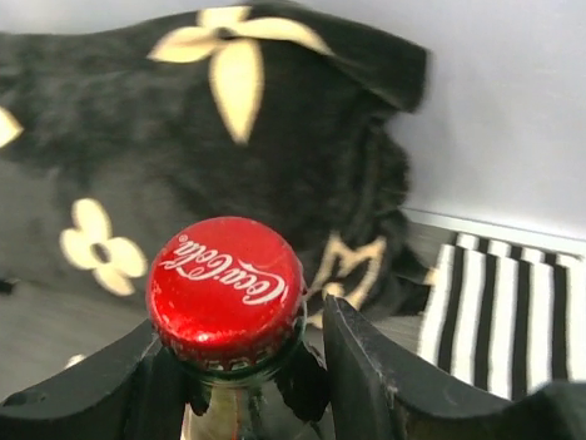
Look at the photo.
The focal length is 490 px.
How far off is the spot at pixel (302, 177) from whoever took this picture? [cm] About 44 cm
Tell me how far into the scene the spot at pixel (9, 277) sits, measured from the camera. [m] About 0.67 m
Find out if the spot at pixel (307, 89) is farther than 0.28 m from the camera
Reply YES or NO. YES
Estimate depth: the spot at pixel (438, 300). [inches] About 23 in
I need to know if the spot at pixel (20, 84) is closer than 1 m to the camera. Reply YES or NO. YES
